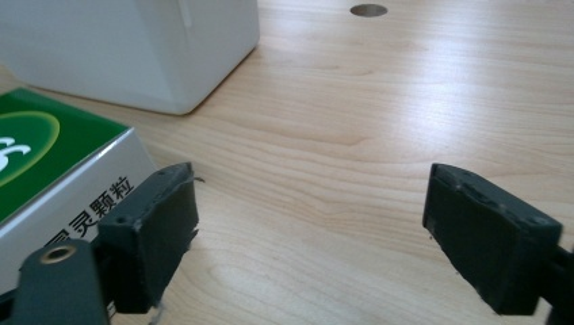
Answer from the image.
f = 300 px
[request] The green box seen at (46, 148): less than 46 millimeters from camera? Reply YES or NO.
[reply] NO
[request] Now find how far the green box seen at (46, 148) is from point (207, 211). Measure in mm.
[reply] 87 millimeters
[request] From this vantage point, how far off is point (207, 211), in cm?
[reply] 17.9 centimeters
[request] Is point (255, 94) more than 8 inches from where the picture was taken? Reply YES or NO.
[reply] YES
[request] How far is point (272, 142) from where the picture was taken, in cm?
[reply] 21.9 centimeters
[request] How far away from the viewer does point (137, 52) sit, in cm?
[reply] 20.7 centimeters
